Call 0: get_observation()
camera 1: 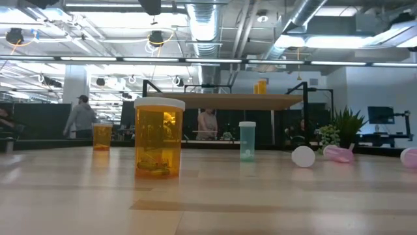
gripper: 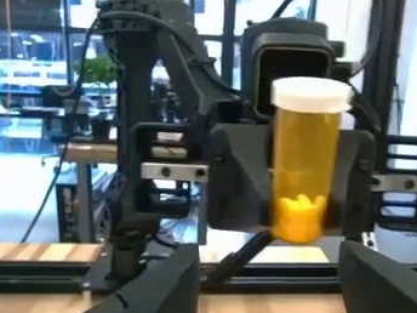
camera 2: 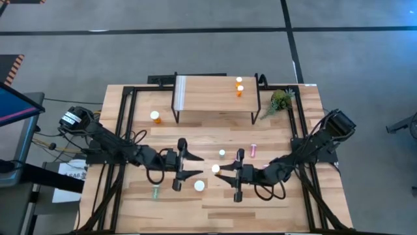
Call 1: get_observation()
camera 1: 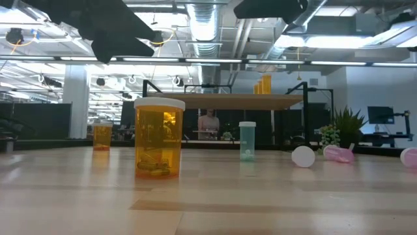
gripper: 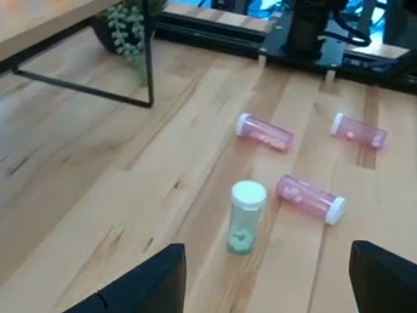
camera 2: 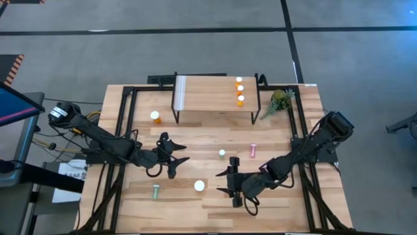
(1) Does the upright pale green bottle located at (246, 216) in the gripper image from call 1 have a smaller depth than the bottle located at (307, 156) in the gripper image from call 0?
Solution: nope
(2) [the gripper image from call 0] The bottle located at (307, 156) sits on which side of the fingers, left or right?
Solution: right
